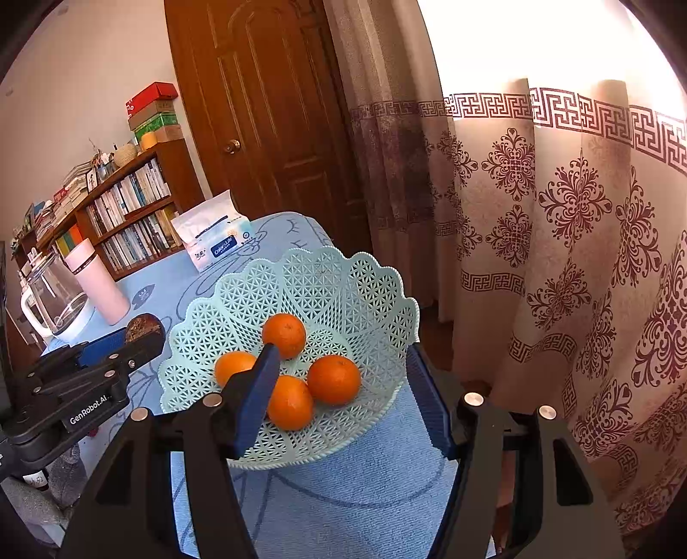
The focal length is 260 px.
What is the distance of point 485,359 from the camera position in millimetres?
682

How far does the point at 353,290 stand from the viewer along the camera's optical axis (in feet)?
0.814

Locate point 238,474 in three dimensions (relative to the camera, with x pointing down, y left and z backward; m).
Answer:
(0.141, 0.076, -0.145)

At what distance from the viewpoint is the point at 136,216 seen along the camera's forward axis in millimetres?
1012

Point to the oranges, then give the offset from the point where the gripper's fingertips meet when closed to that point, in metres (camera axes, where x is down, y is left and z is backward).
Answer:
(334, 379), offset (0.028, 0.005, -0.039)

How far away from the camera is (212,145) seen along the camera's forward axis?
107.1cm

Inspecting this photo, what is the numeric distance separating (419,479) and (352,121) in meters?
1.012

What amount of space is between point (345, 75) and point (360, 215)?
0.706 meters

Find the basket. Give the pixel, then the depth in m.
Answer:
(326, 275), 0.266 m

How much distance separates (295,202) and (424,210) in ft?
2.223

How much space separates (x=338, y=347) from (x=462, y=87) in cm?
48.3

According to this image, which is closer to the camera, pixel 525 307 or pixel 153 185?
pixel 525 307

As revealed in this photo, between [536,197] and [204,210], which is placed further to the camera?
[204,210]

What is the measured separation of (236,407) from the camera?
7.3 centimetres

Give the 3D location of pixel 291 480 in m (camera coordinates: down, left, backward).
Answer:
(0.133, 0.033, -0.139)

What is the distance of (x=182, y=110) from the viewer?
94.0 centimetres

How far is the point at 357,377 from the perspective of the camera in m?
0.174

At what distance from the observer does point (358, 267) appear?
0.245 meters

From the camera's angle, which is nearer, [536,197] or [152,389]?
[152,389]
